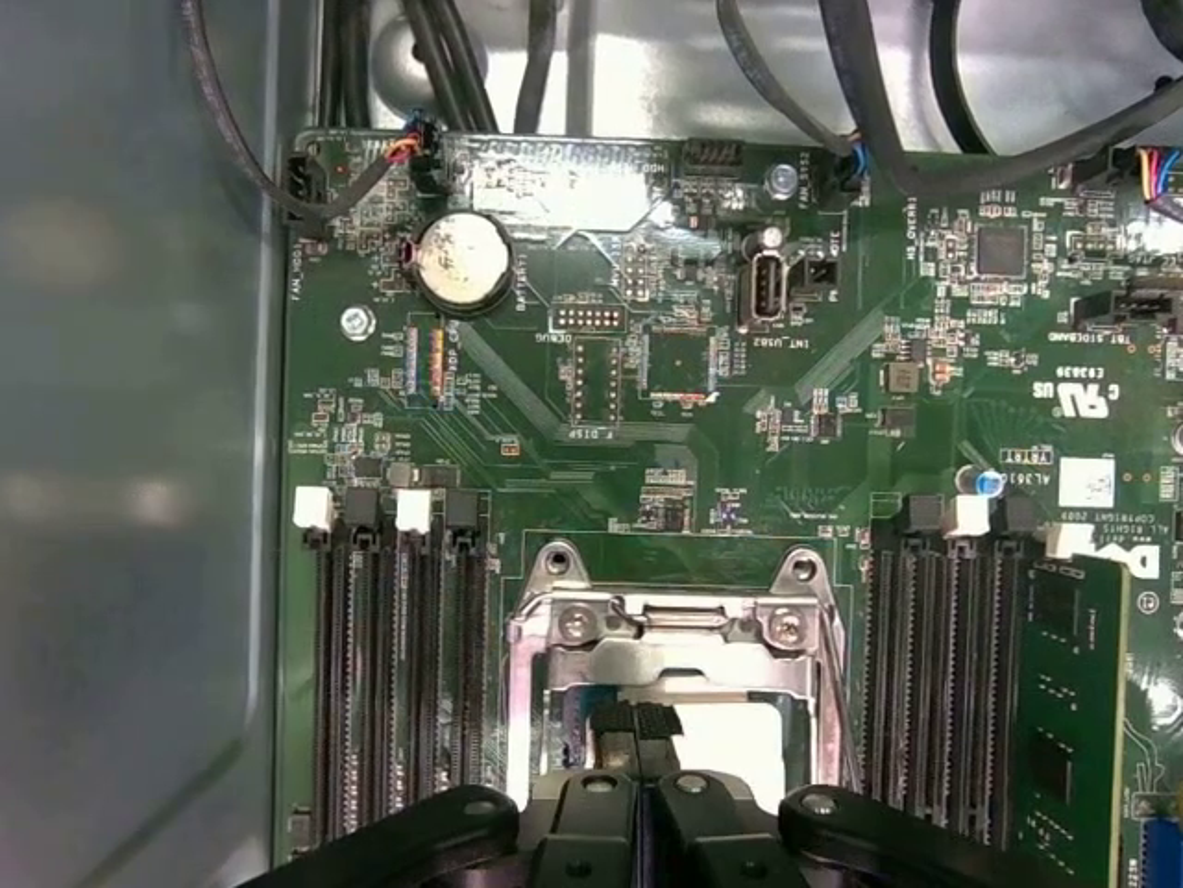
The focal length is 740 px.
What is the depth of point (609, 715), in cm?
14.5
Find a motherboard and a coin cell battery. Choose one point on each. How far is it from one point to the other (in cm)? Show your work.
Motherboard: at (610, 465), depth ≈ 16.7 cm
Coin cell battery: at (459, 259), depth ≈ 15.9 cm
Difference in the image plane ≈ 5.6 cm
Depth difference = 16.7 - 15.9 = 0.8 cm
Distance = √(difference in the image plane² + depth difference²) = √(5.6² + 0.8²) = 5.7 cm
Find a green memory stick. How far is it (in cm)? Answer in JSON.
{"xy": [1082, 724], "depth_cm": 14.5}
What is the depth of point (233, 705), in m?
0.151
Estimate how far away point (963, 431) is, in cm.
16.9
